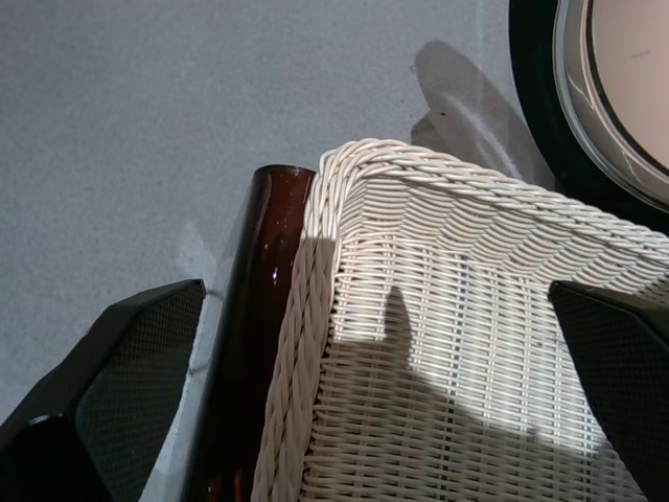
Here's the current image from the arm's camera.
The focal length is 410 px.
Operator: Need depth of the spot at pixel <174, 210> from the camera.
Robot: Its depth is about 54.9 centimeters.
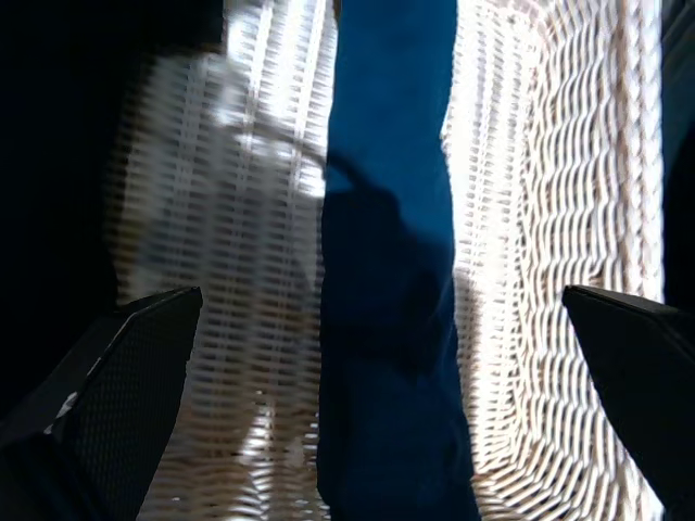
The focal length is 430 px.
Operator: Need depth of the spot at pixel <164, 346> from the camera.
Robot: Its depth is about 8.6 centimeters.
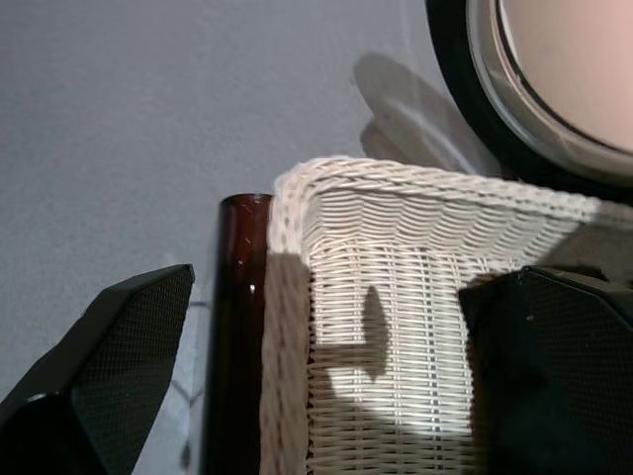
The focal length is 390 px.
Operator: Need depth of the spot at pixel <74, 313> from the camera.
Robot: Its depth is about 51.5 centimeters.
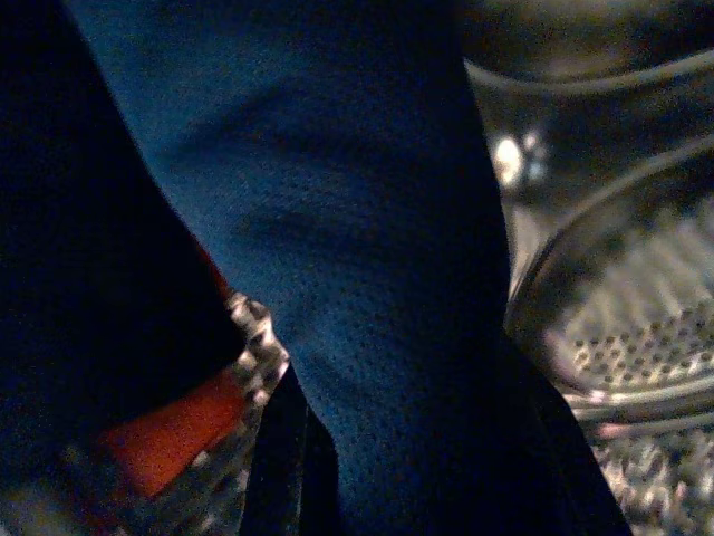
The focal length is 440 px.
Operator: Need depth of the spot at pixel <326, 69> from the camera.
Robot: Its depth is about 7.6 centimeters.
